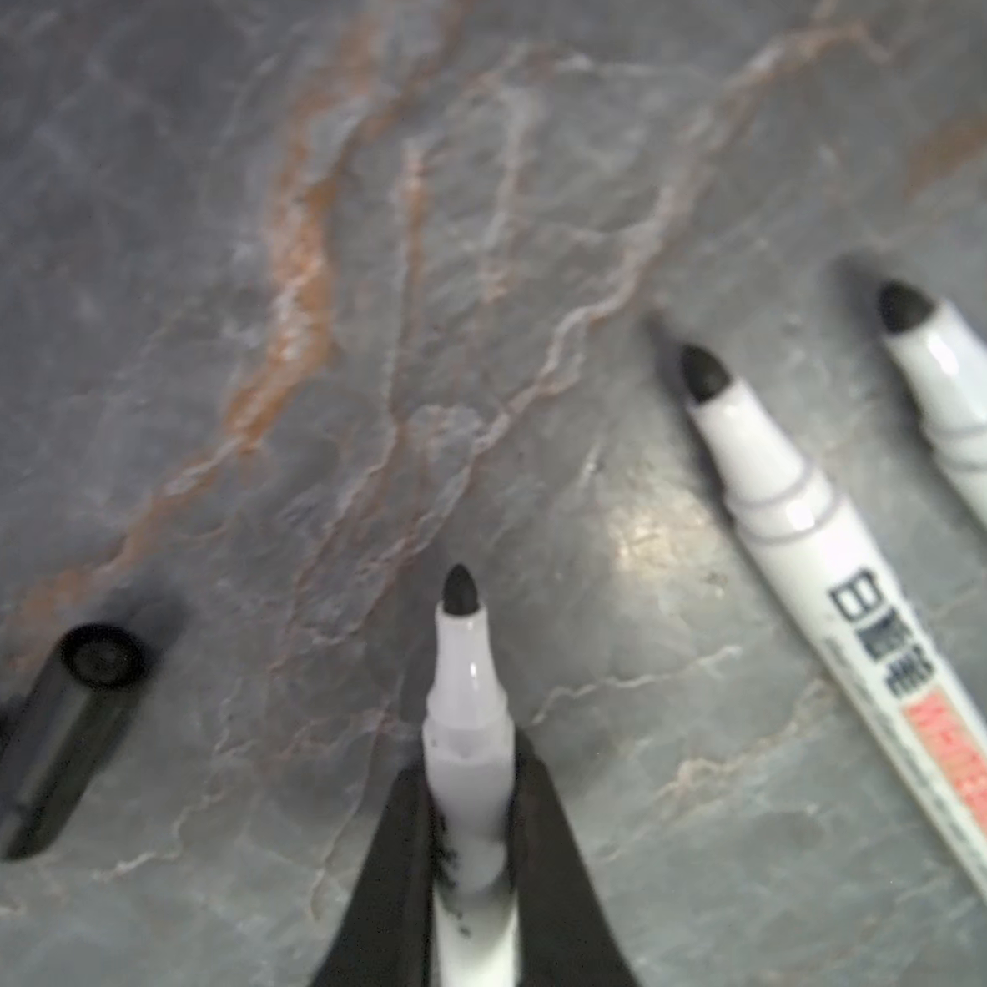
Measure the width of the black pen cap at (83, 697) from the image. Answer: Roughly 0.013 meters.
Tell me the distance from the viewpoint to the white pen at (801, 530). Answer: Looks like 0.072 meters.
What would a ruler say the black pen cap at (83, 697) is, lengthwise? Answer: Around 0.040 meters, longest side.
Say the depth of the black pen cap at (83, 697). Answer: 0.079 meters, roughly.
